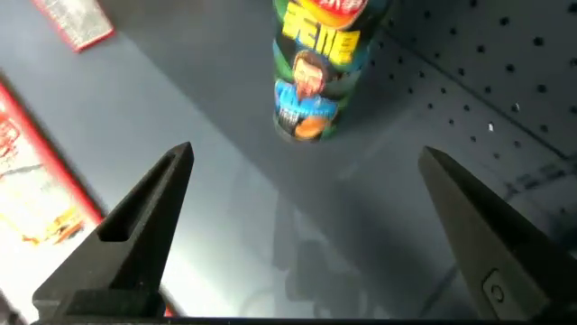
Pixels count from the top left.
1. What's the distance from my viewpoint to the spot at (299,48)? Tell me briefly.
Close to 193 millimeters.
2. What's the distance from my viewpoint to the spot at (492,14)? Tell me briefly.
Close to 211 millimeters.
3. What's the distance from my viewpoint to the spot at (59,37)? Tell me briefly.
Close to 324 millimeters.
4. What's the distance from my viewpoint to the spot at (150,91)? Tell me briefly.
Close to 308 millimeters.
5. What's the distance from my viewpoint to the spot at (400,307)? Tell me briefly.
Close to 251 millimeters.
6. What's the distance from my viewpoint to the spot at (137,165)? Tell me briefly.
Close to 277 millimeters.
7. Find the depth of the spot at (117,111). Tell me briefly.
The depth is 296 millimeters.
